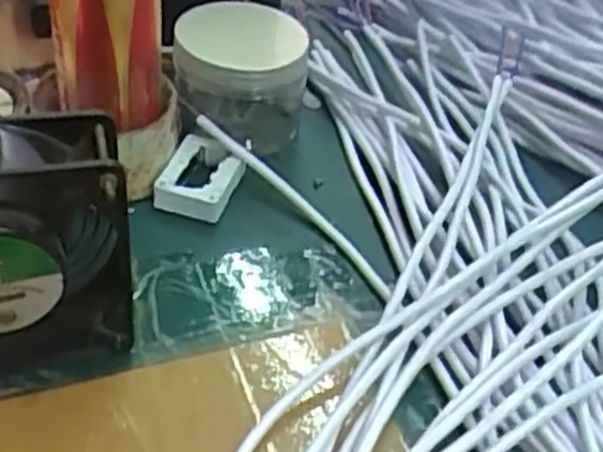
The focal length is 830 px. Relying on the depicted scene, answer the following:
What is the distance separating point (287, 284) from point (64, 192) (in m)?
0.149

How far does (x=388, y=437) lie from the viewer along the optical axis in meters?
0.382

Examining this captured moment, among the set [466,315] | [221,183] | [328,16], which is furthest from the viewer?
[328,16]

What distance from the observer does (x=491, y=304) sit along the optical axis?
41.9 cm

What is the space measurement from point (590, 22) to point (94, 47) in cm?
34.2

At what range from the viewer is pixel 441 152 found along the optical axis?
0.529 metres

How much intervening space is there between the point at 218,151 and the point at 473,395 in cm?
22.0

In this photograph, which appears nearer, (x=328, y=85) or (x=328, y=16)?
(x=328, y=85)

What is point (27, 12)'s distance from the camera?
54.3 centimetres

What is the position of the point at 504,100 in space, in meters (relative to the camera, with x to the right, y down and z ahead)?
(0.134, -0.083, 0.542)

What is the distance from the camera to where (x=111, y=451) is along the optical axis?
0.364m

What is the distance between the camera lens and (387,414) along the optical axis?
1.263 ft

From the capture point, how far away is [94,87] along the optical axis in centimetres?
45.3

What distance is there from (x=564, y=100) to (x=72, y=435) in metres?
0.371

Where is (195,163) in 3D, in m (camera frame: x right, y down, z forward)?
(-0.064, -0.038, 0.508)

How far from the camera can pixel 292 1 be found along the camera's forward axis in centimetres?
65.2

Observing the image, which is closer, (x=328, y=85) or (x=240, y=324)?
(x=240, y=324)

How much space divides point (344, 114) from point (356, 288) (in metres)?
0.160

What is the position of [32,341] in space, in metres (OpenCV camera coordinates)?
(-0.124, 0.053, 0.387)

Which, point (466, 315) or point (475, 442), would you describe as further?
point (466, 315)

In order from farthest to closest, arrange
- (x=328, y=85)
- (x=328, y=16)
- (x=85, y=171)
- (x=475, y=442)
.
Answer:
(x=328, y=16) → (x=328, y=85) → (x=475, y=442) → (x=85, y=171)

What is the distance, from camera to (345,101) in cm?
55.9
